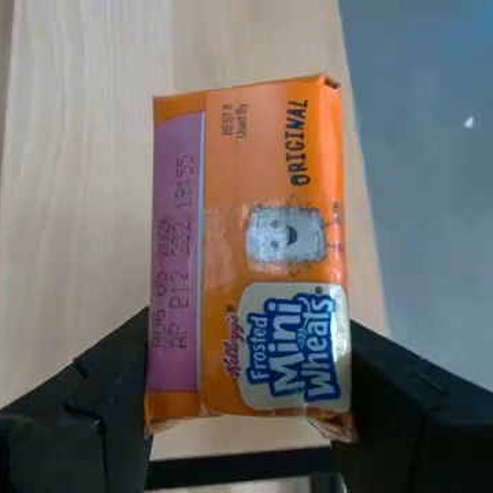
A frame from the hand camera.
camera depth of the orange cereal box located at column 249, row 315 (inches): 3.2
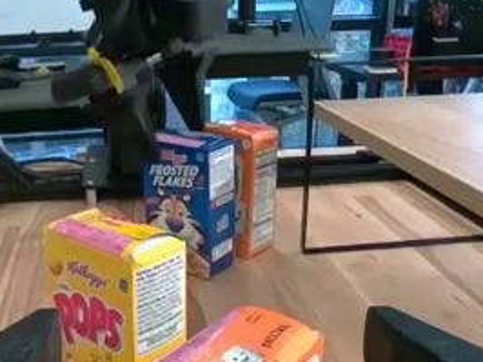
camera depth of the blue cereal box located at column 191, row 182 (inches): 19.9
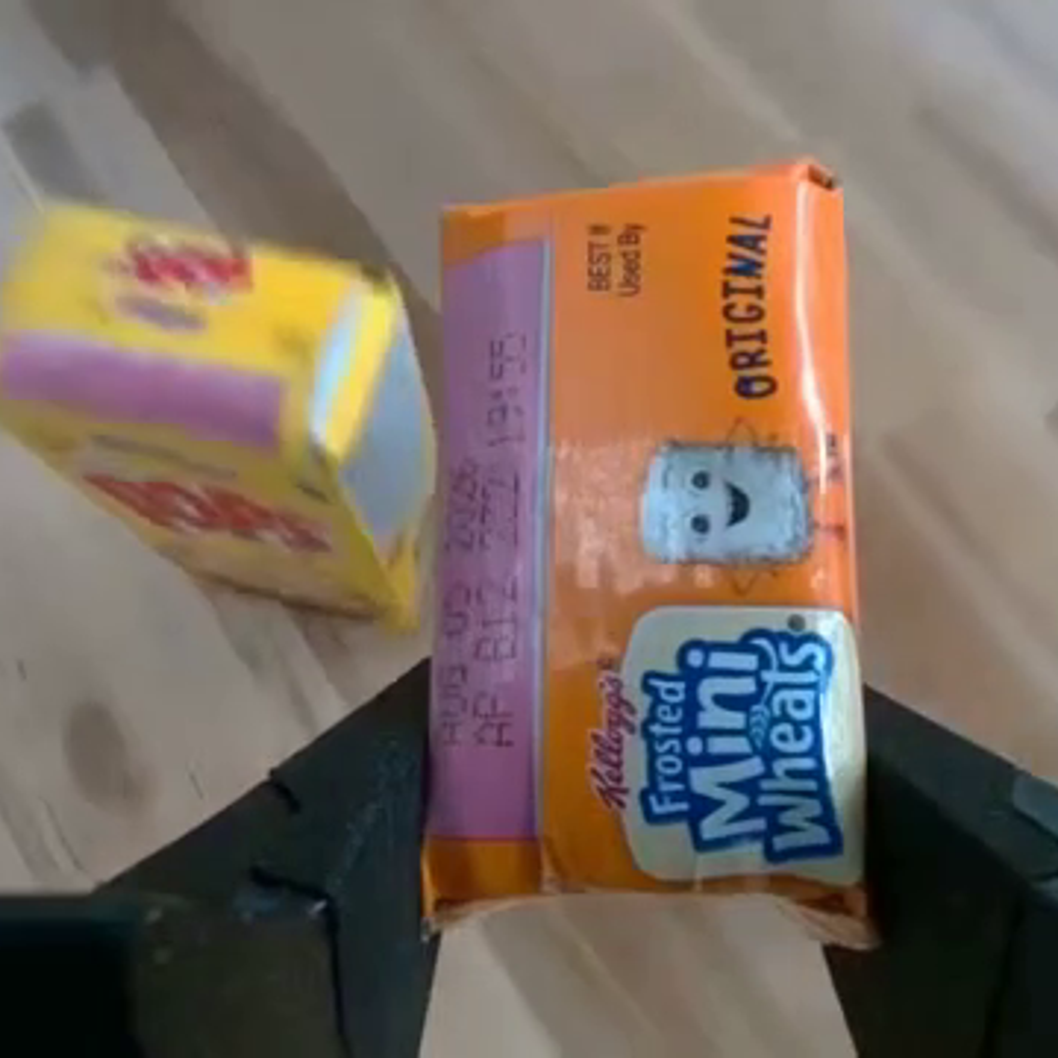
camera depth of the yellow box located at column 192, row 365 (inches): 6.4
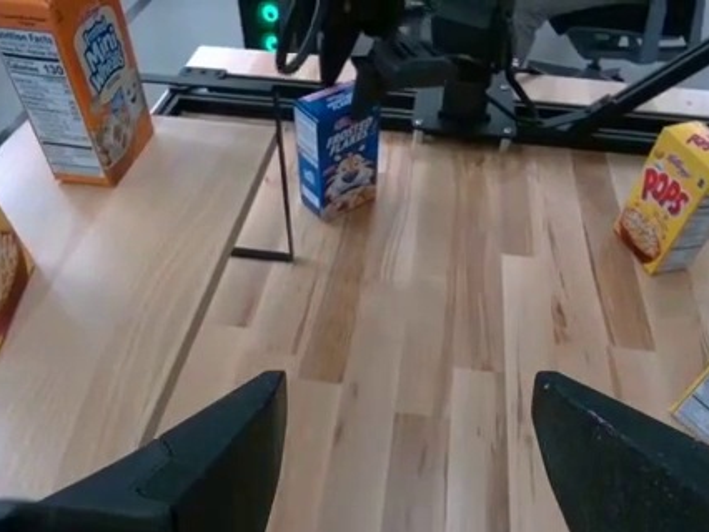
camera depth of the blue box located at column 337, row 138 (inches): 19.9
